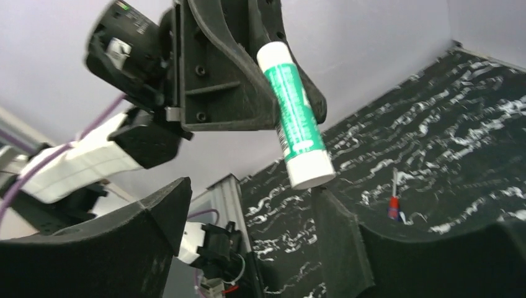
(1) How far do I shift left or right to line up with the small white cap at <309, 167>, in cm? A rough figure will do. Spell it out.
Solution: right by three centimetres
